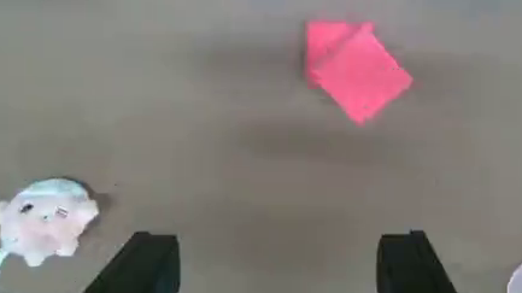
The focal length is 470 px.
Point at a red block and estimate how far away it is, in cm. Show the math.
Pixel: (349, 62)
Edges: (321, 86), (377, 40)
Size in the image = sqrt((377 - 321)**2 + (86 - 40)**2) = 72 px
Physical size ~ 5.9 cm
Distance from the camera = focal length * physical size / size in the image = 470 * 5.9 / 72 = 38.5 cm
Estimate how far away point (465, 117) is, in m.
0.521
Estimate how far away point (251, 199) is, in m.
0.540
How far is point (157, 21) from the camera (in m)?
0.491
